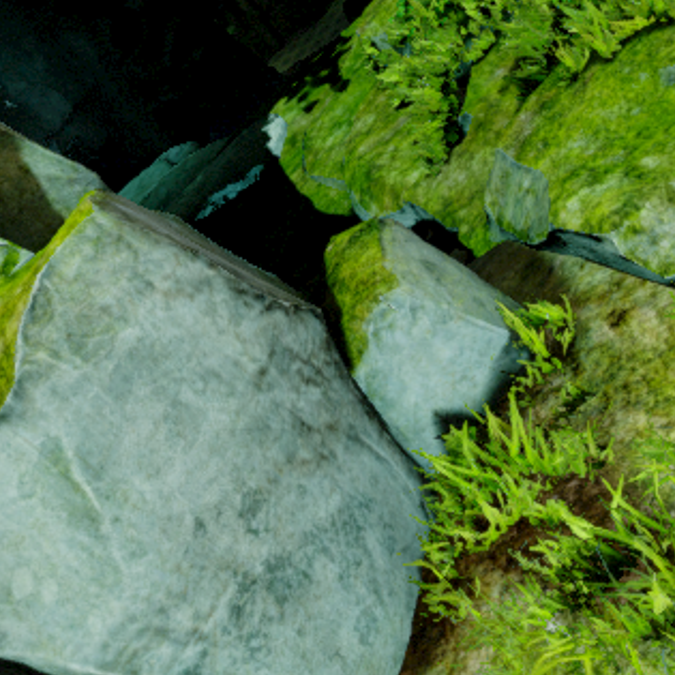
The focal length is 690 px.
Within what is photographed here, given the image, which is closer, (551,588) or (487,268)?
(551,588)

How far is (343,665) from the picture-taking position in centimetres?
324

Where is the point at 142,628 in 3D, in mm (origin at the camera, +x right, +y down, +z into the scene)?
(-735, 1053, 2613)

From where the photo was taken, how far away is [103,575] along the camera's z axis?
2.53m

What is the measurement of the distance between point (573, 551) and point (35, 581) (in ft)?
6.91

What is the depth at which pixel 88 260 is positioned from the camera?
267cm

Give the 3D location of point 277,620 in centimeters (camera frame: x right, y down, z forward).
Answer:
(-28, 115, 306)

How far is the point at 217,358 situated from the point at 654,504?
6.32 ft

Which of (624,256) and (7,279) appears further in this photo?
(624,256)

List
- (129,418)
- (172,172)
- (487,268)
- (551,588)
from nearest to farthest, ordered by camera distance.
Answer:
(129,418)
(551,588)
(487,268)
(172,172)

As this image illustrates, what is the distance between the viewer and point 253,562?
2.99m

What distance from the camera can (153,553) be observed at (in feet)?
8.64

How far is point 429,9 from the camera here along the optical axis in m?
7.11

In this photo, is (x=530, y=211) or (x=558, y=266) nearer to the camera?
(x=558, y=266)

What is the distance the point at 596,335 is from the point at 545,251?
35.7 inches

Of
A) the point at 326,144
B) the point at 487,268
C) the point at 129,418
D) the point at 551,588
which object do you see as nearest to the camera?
the point at 129,418

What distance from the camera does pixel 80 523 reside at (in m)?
2.48

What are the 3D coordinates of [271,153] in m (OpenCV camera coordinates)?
(-1.12, -3.09, 11.12)

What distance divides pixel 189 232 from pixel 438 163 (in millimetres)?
2822

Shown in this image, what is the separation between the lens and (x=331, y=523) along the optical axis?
3.34 metres

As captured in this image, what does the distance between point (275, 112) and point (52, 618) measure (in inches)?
436

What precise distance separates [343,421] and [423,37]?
5.38m

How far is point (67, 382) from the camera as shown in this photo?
2.45 metres
